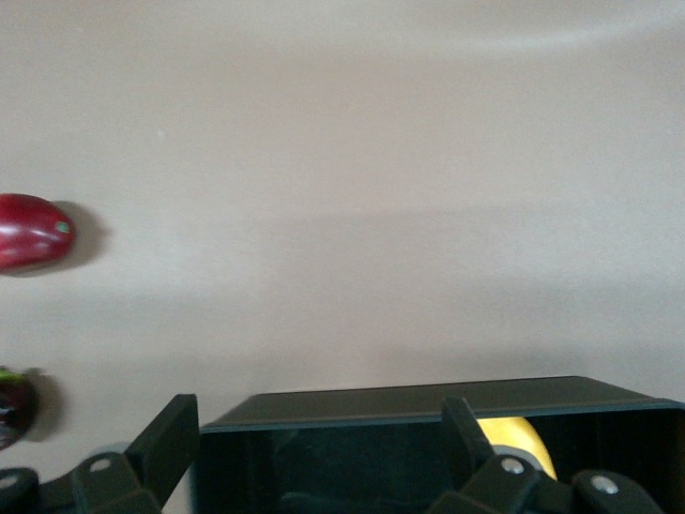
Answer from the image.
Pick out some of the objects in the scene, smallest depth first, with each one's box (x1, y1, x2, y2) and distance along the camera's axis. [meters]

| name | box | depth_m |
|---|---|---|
| yellow object | [477, 418, 557, 480] | 0.312 |
| red apple | [0, 194, 76, 271] | 0.331 |
| black box | [192, 377, 685, 514] | 0.358 |

